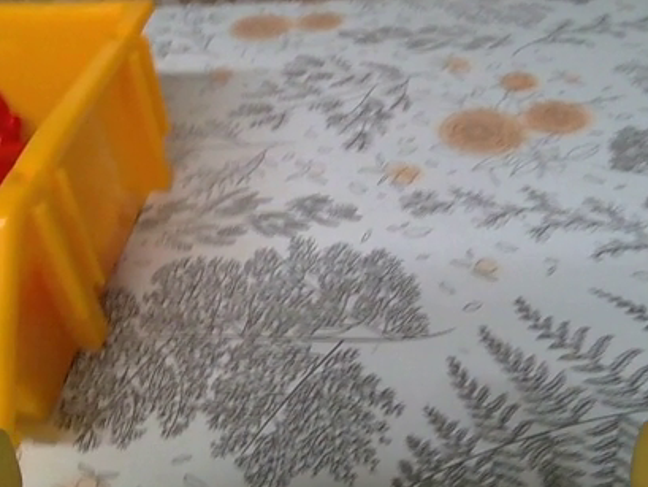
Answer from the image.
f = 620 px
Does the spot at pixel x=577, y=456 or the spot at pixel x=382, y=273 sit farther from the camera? The spot at pixel x=382, y=273.
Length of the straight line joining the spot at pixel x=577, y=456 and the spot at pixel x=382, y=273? 93 mm.
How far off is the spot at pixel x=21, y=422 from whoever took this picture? 198 mm.
